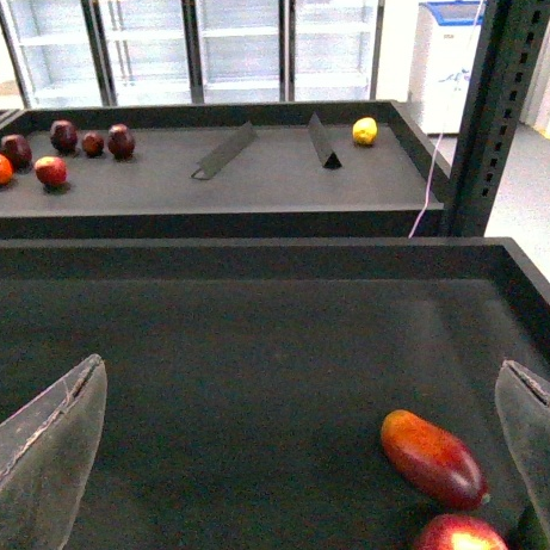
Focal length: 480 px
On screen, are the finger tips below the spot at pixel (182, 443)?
No.
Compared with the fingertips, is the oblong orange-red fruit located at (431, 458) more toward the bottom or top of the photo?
The oblong orange-red fruit located at (431, 458) is closer to the bottom edge than the fingertips.
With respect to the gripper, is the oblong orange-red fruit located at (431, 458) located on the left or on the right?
Looks like right.
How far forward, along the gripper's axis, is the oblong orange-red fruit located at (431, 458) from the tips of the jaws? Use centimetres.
24.2 cm from the fingertips.
